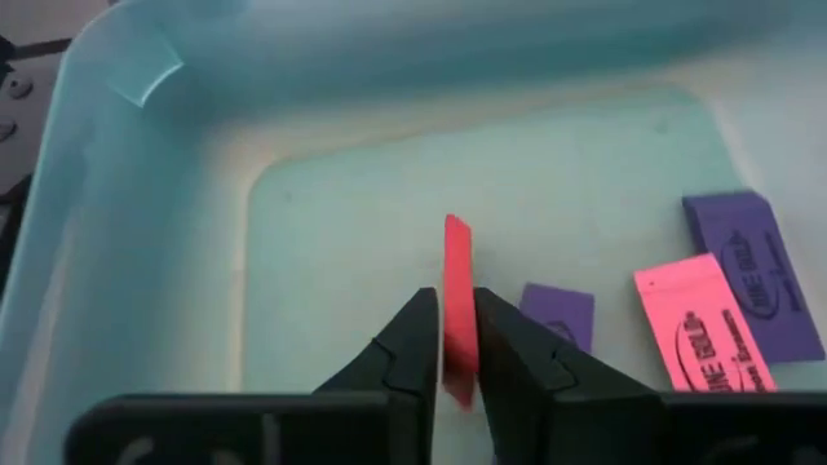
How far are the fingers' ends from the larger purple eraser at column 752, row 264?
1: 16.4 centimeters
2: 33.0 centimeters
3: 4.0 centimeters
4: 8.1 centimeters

4

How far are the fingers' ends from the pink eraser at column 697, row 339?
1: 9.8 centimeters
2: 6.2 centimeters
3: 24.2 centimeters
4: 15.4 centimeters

2

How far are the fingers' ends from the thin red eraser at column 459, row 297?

1.2 centimeters

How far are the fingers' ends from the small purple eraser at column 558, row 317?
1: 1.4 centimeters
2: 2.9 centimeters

2

